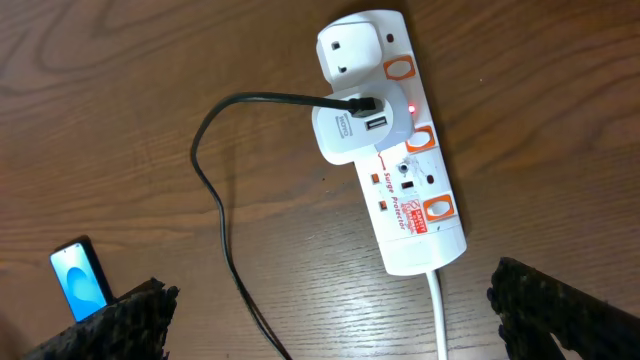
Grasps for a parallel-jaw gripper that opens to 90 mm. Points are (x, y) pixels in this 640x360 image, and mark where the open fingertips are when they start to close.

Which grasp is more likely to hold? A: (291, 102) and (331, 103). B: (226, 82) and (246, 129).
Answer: B

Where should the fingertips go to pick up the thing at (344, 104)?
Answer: [[228, 87], [240, 124]]

